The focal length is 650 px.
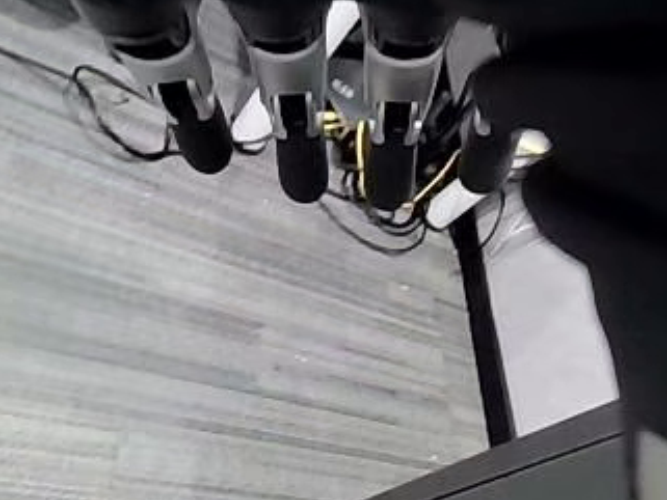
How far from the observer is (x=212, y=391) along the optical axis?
0.723 meters

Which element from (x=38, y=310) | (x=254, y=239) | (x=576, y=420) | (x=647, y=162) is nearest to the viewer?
(x=647, y=162)

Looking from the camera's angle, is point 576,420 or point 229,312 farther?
point 229,312

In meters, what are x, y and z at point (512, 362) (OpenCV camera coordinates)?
(0.270, 0.170, 0.961)

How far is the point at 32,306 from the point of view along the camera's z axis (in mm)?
659

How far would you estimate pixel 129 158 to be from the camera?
81.7 cm

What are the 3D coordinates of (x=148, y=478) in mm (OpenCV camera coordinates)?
(-180, 225, 634)

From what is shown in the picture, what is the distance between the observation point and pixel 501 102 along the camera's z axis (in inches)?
2.62

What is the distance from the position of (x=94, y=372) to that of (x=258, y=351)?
7.69 inches

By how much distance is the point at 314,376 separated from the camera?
81.4cm

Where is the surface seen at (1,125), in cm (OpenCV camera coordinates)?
(-36.3, -13.5, 74.2)

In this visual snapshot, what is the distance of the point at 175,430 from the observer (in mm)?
675

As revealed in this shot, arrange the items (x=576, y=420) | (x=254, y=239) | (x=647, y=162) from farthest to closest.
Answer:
(x=254, y=239), (x=576, y=420), (x=647, y=162)

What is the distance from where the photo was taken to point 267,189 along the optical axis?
0.920 m

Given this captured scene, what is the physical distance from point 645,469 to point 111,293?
70.8 centimetres

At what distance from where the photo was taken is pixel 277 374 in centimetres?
78.3

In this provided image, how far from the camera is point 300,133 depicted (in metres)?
0.163

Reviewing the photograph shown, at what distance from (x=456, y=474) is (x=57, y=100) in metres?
0.656

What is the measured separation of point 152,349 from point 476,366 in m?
0.514

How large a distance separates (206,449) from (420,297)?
432mm

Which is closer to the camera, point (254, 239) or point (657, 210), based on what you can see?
point (657, 210)

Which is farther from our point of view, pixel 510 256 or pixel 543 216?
pixel 510 256

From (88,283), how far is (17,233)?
0.278 feet
